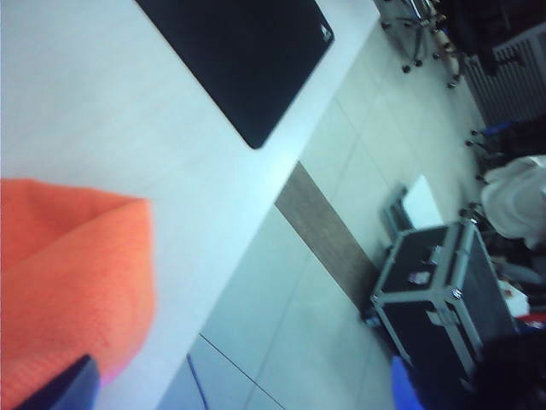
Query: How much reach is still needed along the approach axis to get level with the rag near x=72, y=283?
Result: That'd be 9.8 centimetres.
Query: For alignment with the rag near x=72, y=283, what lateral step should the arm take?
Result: 10.3 centimetres to the left to line up with the rag near x=72, y=283.
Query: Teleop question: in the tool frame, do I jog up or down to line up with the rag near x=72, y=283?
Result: To aim directly at the rag near x=72, y=283, the end effector must shift, in its own frame, down.
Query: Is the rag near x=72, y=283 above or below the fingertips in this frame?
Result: In the frame, the rag near x=72, y=283 is above the fingertips.
